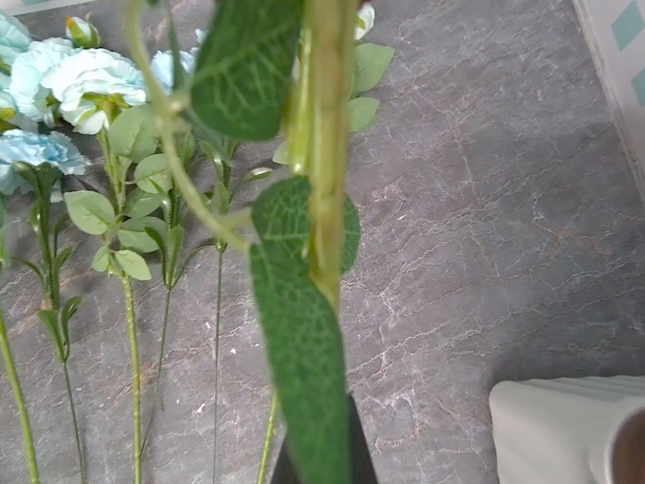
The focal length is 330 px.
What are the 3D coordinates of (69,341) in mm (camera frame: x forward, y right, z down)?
(281, -218, 80)

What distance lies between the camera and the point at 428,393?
258 millimetres

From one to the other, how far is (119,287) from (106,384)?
0.07 meters

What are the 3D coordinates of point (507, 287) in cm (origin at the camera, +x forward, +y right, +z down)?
(27.2, 15.0, 3.4)

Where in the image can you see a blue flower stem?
(326, 108)

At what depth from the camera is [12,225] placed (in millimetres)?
307

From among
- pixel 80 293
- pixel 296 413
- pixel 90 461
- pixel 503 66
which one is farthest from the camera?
pixel 503 66

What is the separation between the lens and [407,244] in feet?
0.93

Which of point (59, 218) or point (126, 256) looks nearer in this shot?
point (126, 256)

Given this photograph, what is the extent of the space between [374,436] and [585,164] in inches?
10.94

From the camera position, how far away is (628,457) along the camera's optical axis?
123 mm

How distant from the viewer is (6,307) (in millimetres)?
291

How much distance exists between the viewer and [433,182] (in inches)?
11.64

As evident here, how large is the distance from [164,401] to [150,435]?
0.082 feet

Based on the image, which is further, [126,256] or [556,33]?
[556,33]

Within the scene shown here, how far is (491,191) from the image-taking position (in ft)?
0.95

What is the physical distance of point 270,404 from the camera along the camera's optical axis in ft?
0.86

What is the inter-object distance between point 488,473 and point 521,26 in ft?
1.21
